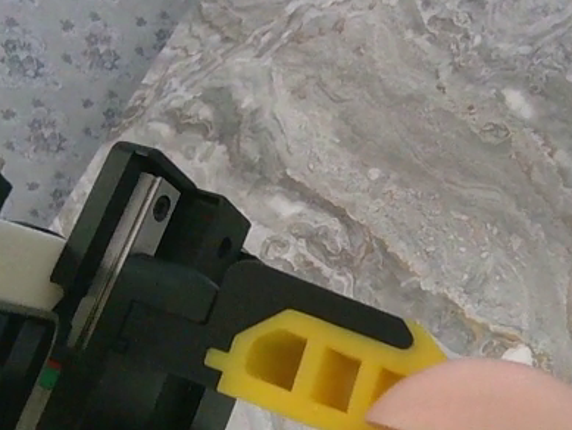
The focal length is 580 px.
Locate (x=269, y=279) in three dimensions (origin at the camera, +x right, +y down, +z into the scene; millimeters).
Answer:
(-3, 14, 123)

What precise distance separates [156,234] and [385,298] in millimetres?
267

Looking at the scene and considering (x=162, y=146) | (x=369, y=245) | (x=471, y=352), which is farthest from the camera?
(x=162, y=146)

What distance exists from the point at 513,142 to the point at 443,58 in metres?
0.101

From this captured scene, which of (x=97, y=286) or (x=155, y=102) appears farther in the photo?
(x=155, y=102)

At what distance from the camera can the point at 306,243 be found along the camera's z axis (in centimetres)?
44.4

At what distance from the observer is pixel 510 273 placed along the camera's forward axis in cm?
34.2

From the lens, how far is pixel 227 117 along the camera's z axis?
1.845 feet

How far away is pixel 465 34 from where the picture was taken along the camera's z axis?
0.439 m

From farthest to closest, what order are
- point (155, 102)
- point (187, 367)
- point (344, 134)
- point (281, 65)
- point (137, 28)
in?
point (137, 28) → point (155, 102) → point (281, 65) → point (344, 134) → point (187, 367)

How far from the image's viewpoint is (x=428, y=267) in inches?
14.81

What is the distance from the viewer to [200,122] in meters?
0.583

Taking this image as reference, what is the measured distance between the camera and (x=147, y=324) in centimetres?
13.0

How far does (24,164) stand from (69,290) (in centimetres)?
60.3

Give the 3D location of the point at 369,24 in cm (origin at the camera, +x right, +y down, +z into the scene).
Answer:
(7.3, -16.4, 50.3)

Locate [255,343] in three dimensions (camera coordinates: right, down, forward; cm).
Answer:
(-0.6, 2.7, 11.8)

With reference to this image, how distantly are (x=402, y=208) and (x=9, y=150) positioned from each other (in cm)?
46.7

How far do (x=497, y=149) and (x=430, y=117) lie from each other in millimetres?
63

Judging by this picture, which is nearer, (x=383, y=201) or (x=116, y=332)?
(x=116, y=332)

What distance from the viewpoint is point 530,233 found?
13.58 inches

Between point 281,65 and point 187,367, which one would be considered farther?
point 281,65

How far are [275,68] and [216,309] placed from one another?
1.494ft

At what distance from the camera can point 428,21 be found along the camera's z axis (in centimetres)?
46.6
